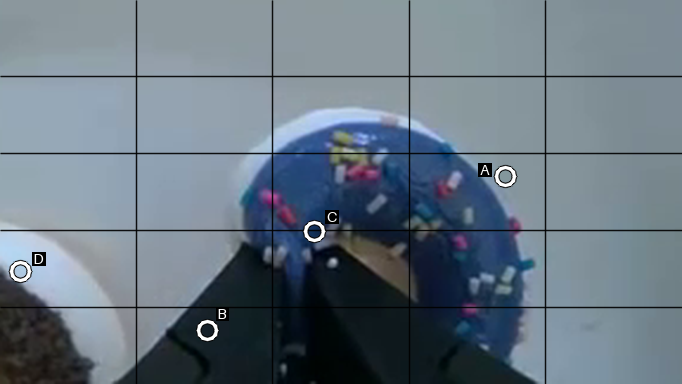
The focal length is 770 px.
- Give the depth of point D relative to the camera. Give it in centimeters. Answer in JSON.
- {"result_cm": 11.2}
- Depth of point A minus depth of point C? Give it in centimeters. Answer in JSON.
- {"result_cm": 3.6}
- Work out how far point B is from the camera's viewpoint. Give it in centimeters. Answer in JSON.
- {"result_cm": 7.5}
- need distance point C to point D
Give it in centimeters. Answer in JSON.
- {"result_cm": 4.6}
